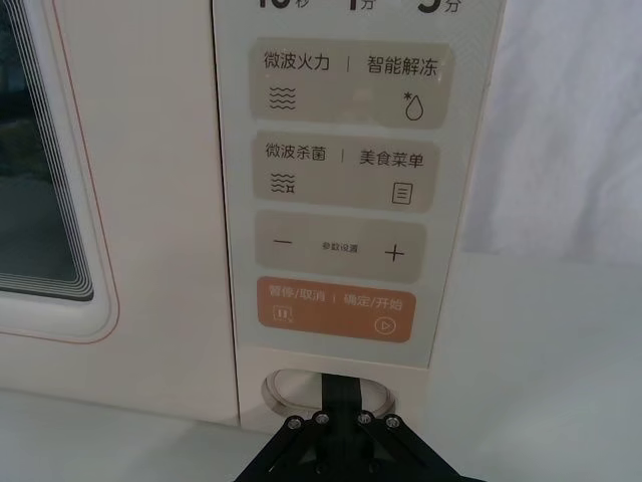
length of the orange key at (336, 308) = 58 mm
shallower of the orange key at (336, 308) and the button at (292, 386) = the orange key
